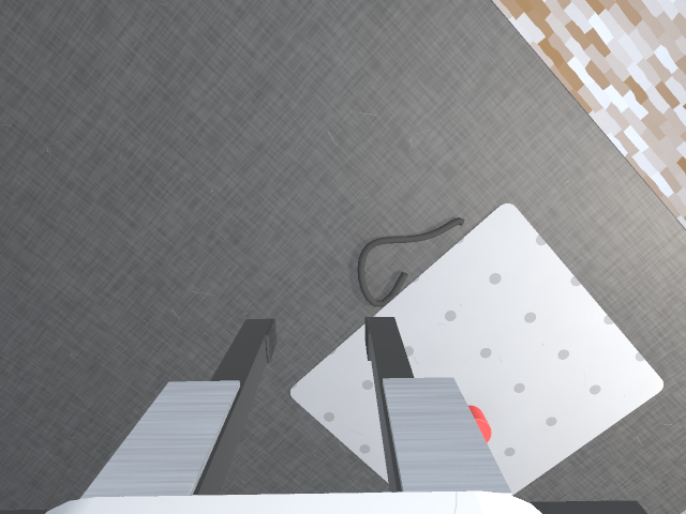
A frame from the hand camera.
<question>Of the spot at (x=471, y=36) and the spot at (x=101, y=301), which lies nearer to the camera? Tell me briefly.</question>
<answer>The spot at (x=471, y=36) is in front.</answer>
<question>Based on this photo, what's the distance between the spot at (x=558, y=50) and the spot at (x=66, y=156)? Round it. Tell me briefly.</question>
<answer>About 1.33 meters, straight-line.</answer>
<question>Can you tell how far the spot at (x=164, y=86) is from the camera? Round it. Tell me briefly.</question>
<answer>0.34 meters, roughly.</answer>
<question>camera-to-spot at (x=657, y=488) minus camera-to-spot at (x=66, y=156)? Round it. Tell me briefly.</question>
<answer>The spot at (x=657, y=488) is 0.09 meters farther back.</answer>
